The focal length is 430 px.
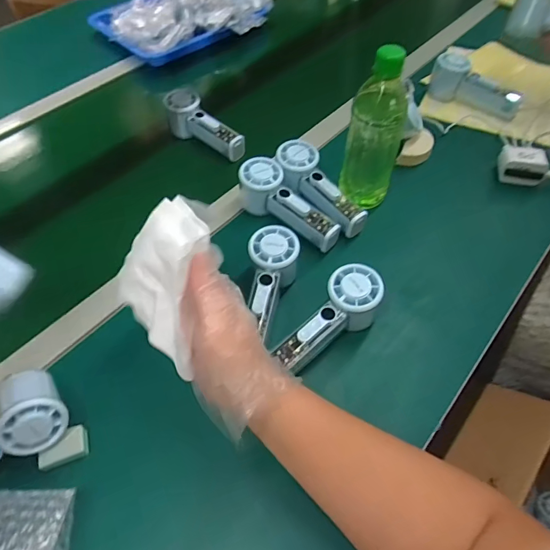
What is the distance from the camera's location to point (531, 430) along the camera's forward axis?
2.481 feet

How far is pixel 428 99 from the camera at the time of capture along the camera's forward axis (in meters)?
0.741

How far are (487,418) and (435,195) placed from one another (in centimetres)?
43.2

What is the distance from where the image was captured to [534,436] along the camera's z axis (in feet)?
2.482

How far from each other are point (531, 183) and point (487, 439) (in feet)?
1.614

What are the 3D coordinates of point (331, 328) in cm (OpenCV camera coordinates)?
(14.7, 13.7, 110.2)

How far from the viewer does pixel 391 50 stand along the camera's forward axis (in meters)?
0.442

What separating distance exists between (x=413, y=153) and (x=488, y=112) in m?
0.170

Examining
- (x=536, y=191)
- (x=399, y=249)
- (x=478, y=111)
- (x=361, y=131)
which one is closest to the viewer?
(x=361, y=131)

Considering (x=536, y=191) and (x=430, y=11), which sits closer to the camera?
(x=536, y=191)

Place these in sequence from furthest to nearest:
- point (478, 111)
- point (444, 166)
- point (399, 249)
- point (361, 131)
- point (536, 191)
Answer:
point (399, 249) > point (444, 166) > point (478, 111) > point (536, 191) > point (361, 131)

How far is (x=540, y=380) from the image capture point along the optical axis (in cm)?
83.2

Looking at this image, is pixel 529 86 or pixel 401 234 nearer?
pixel 529 86

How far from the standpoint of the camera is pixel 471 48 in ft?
2.781

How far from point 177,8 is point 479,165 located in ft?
2.153

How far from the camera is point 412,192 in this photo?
869 mm

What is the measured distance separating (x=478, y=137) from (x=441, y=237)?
21.2 cm

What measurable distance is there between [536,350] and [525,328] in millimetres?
50

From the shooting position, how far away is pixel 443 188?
788 mm

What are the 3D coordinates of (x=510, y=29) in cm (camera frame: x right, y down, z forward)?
(38.5, -40.2, 69.5)

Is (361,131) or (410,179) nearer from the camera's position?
(361,131)

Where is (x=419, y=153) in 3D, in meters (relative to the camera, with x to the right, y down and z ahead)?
(0.214, -0.181, 0.633)

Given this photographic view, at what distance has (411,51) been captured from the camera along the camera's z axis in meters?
0.867
